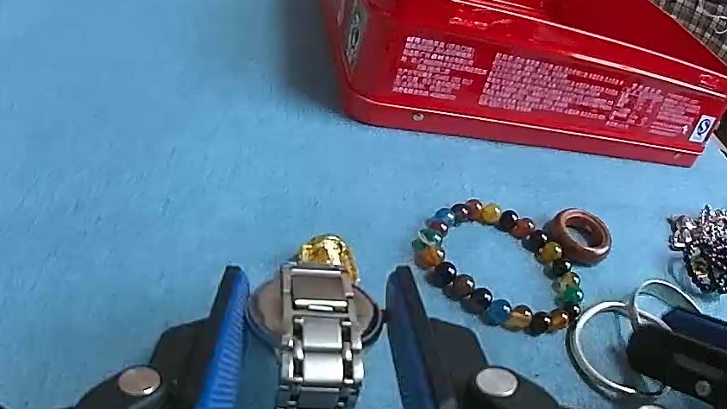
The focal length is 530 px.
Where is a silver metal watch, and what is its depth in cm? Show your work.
Position in the image: (322, 330)
Edges: (276, 351), (362, 352)
Apparent size = √((362 - 276)² + (352 - 351)²) = 86 px
True size ≈ 1.6 cm
Distance from the camera = focal length · true size / apparent size = 530 · 1.6 / 86 = 9.9 cm
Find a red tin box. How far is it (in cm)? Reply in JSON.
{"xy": [460, 27], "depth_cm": 21.4}
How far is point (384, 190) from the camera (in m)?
0.21
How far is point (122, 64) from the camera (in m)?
0.25
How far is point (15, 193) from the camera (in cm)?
16.7
